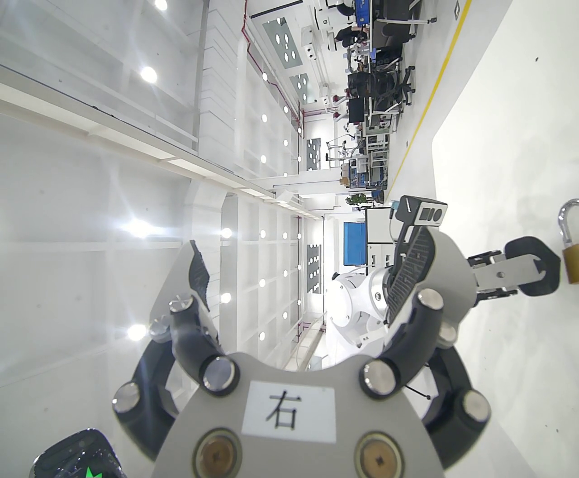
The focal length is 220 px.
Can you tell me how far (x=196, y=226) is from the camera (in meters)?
4.09

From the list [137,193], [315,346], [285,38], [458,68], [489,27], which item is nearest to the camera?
[489,27]

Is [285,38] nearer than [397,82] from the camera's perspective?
No

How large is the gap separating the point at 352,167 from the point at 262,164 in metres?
2.62

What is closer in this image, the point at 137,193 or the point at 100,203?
the point at 100,203

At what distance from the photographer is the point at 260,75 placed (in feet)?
19.90

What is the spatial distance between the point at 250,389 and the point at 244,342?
20.190 feet

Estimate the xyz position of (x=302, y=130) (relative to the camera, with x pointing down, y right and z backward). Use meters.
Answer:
(-3.566, 0.416, -8.049)

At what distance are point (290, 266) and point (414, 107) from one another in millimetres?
5726

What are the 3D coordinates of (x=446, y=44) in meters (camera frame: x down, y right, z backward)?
(-1.969, 1.676, -2.208)

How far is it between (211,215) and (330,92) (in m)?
5.68

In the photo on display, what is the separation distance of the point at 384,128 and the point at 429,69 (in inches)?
101.58

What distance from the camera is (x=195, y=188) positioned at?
4.07 m

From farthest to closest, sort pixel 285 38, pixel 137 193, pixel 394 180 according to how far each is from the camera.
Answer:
pixel 285 38
pixel 394 180
pixel 137 193

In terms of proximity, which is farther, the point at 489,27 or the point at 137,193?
the point at 137,193

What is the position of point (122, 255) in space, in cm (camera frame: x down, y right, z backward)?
(42.6, -251.1, -309.7)

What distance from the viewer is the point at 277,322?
6937mm

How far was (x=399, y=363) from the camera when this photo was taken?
0.07 m

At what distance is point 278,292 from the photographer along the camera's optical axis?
7.03 metres

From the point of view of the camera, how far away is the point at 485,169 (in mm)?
373

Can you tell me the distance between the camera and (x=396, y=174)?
516.7 cm

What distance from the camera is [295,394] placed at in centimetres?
6.1

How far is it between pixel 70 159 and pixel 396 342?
391.4 cm
